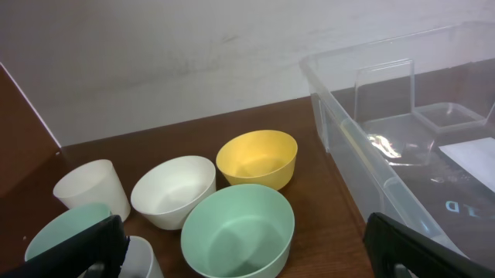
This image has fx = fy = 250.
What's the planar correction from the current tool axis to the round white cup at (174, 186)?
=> Shift 4.5 inches to the left and 6.6 inches down.
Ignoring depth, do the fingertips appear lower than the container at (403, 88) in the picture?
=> Yes.
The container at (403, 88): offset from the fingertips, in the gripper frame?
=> In the gripper's frame, the offset from the fingertips to the container at (403, 88) is 10.6 inches to the right, 1.5 inches down and 14.1 inches forward.
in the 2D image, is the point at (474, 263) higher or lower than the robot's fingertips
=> In the 2D image, the point at (474, 263) appears lower than the robot's fingertips.
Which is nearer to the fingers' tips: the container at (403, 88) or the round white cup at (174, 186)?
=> Closest is the round white cup.
